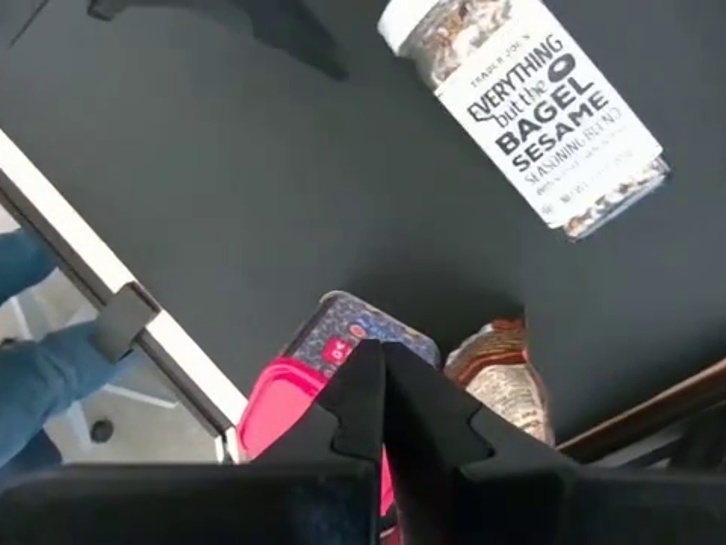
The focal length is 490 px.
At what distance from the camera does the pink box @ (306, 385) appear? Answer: 171 millimeters
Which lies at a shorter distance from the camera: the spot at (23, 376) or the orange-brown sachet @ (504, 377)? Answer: the orange-brown sachet @ (504, 377)
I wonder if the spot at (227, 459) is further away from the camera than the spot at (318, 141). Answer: yes
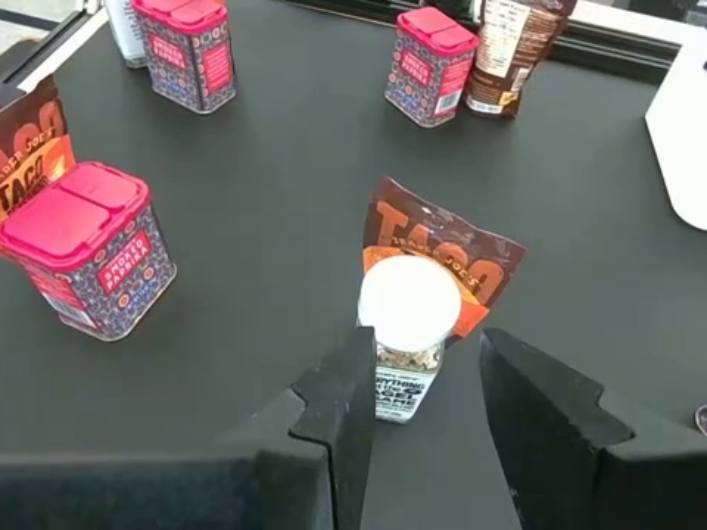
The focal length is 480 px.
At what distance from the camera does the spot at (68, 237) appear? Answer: 241 millimeters
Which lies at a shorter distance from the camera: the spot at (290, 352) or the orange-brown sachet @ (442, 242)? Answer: the orange-brown sachet @ (442, 242)
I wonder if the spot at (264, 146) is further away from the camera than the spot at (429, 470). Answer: yes
